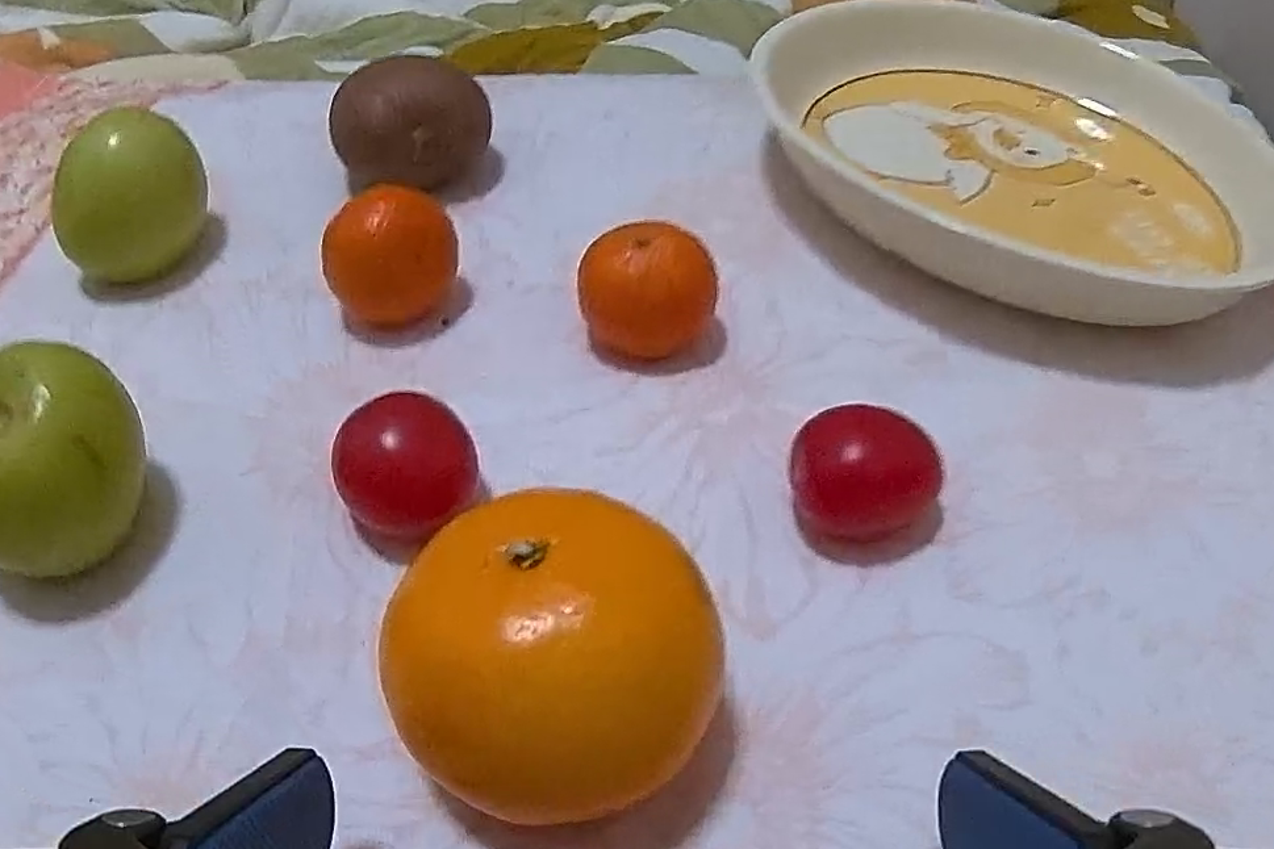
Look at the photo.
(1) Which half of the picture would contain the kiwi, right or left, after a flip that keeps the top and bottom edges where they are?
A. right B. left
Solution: A. right
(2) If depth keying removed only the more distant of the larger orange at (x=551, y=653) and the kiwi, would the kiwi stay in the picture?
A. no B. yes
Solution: A. no
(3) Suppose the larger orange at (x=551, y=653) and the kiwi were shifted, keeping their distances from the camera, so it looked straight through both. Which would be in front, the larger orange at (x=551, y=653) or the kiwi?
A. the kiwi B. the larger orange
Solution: B. the larger orange
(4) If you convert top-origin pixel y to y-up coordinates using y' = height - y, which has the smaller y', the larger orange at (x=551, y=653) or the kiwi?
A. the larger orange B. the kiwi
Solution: A. the larger orange
